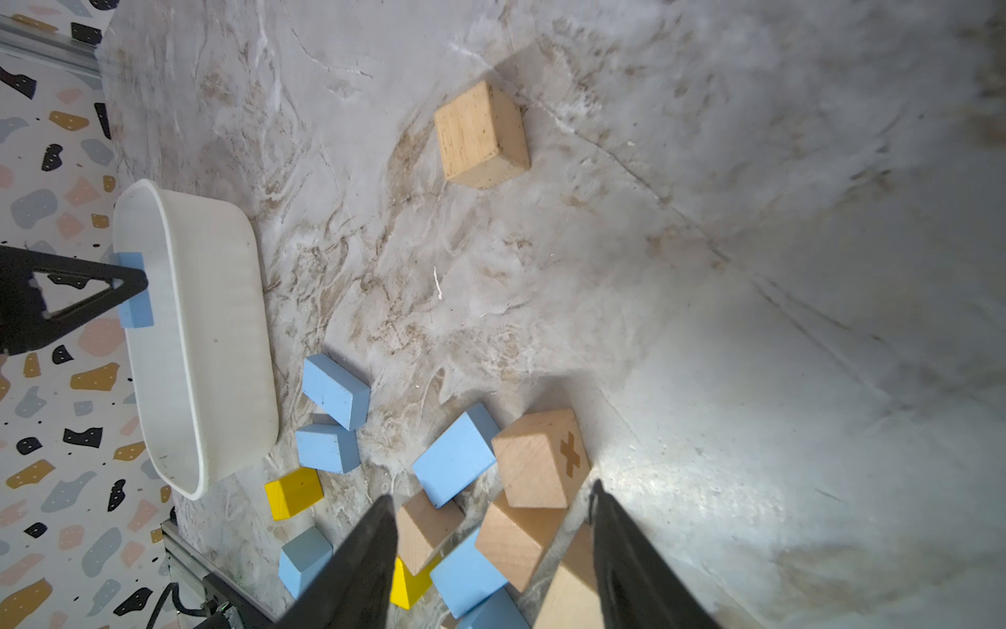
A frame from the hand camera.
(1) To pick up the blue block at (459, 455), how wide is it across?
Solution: 2.9 cm
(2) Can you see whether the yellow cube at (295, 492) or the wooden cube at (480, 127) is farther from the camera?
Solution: the yellow cube
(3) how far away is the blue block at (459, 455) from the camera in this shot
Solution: 19.3 cm
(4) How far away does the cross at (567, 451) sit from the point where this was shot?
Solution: 15.4 cm
